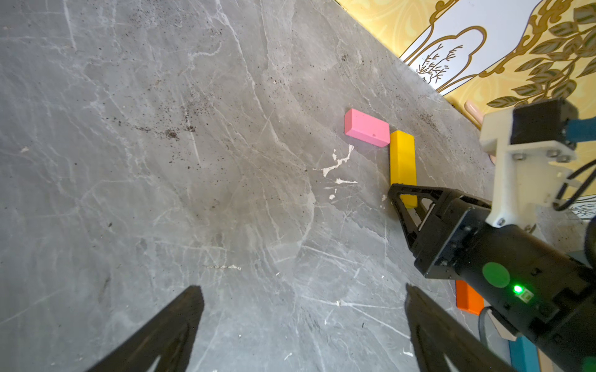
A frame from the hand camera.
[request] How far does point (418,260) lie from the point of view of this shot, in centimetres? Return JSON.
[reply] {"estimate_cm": 19}
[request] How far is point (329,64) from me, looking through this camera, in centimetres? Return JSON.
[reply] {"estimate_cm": 28}
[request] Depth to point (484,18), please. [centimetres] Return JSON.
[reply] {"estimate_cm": 32}
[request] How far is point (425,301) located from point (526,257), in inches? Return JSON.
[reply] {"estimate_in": 5}
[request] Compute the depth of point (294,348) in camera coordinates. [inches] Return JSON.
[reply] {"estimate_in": 7}
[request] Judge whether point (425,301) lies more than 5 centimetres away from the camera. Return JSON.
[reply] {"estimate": true}
